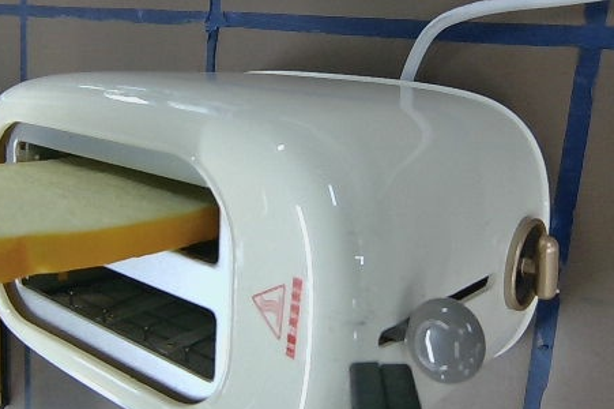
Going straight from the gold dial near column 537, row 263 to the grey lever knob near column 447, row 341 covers 97 millimeters.
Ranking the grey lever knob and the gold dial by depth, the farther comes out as the gold dial.
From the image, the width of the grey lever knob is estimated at 23 millimeters.
